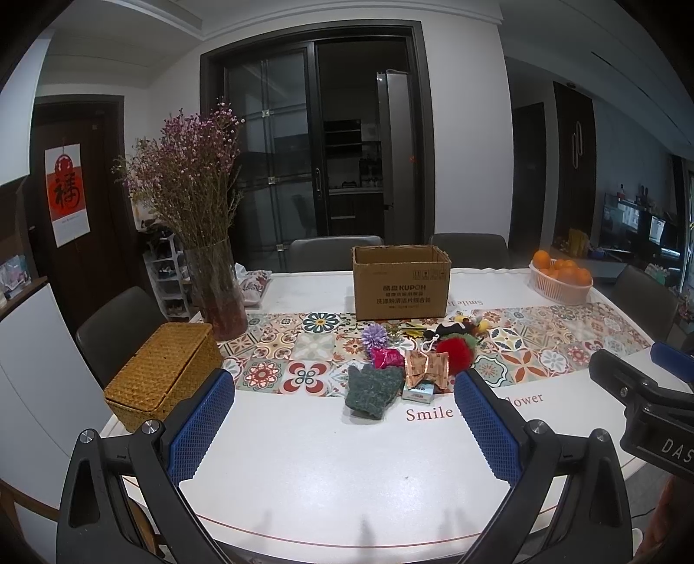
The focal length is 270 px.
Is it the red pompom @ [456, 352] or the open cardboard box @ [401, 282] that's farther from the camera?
the open cardboard box
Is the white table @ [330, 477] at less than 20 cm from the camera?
no
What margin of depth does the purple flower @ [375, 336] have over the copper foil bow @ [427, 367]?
about 11.7 cm
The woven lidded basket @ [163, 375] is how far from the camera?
about 37.3 cm
